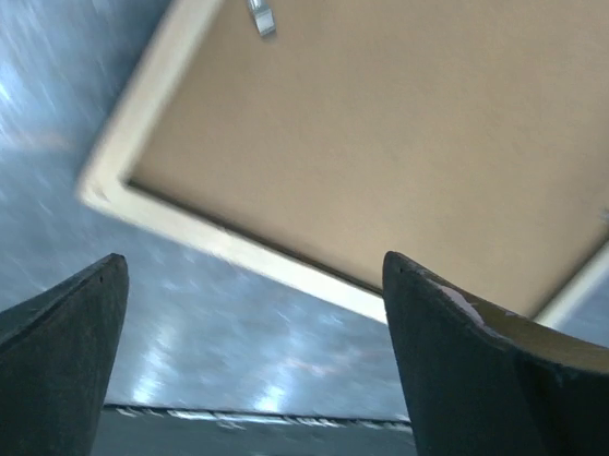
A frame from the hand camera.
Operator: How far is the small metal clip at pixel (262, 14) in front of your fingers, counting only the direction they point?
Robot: 12.1 cm.
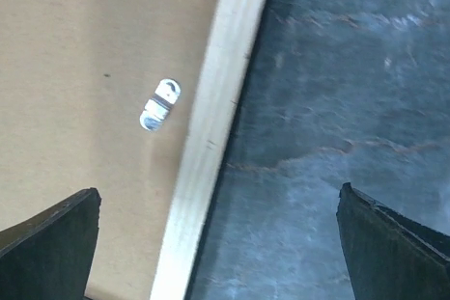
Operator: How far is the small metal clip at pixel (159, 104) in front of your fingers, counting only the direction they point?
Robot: 4.1 cm.
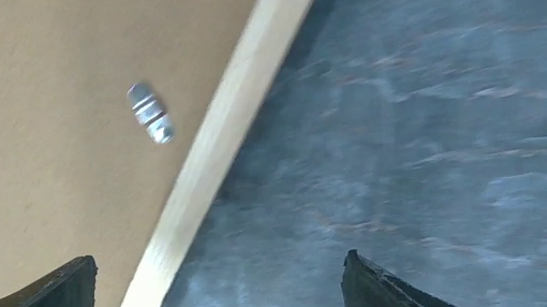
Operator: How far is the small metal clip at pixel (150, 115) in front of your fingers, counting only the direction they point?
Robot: 6.3 cm.
